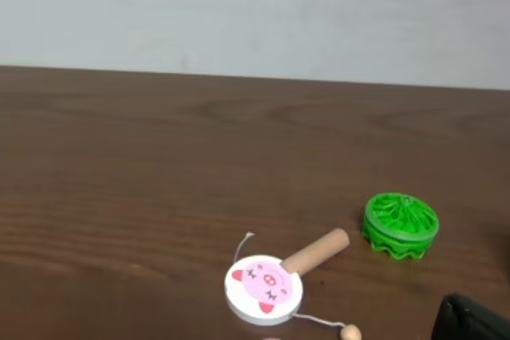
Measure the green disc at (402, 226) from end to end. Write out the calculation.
True size ≈ 4.7 cm
Edge pixels: (367, 210), (431, 240)
Size in pixels = √((431 − 367)² + (240 − 210)²) = 71 px
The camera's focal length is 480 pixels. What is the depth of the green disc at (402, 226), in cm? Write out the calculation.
Depth = focal length × true size ÷ size in pixels = 480 × 4.7 ÷ 71 = 31.8 cm
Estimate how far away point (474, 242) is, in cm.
35.8
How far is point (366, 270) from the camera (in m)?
0.332
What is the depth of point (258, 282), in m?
0.305
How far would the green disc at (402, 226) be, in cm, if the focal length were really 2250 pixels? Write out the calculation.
Depth = focal length × true size ÷ size in pixels = 2250 × 4.7 ÷ 71 = 148.9 cm
